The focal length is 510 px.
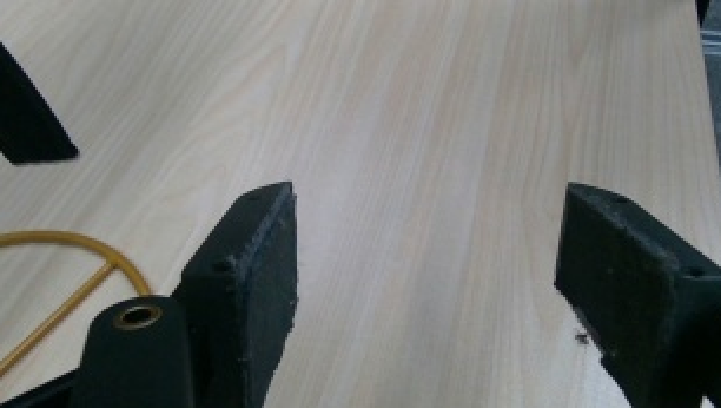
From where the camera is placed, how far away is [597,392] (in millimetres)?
181

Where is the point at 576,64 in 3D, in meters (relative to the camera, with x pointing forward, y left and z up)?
(0.277, -0.120, 0.077)

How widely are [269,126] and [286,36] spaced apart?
0.249ft

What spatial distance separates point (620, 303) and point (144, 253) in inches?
8.18

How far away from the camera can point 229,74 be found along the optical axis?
0.302 m

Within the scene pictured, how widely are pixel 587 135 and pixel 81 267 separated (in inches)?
9.68

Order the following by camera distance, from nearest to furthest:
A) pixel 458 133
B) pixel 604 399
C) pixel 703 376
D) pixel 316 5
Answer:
pixel 703 376 → pixel 604 399 → pixel 458 133 → pixel 316 5

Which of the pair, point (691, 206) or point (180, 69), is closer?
point (691, 206)

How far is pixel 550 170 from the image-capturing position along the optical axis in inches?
9.37

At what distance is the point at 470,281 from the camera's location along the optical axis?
0.211 m

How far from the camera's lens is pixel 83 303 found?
0.225m

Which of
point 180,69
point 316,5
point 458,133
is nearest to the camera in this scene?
point 458,133

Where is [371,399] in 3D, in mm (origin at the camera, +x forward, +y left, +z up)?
(189, -4, -71)

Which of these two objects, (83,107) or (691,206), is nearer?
(691,206)

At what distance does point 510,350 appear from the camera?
0.193 metres

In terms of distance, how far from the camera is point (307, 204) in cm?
24.2

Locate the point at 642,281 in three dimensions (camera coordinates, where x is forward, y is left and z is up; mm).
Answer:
(76, -43, -12)

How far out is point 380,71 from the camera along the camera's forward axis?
0.950 ft

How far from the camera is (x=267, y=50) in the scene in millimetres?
311

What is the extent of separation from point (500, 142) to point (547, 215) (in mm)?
46

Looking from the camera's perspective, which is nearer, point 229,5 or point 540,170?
point 540,170

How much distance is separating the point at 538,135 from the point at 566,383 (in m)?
0.120

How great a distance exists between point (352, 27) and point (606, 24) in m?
0.153
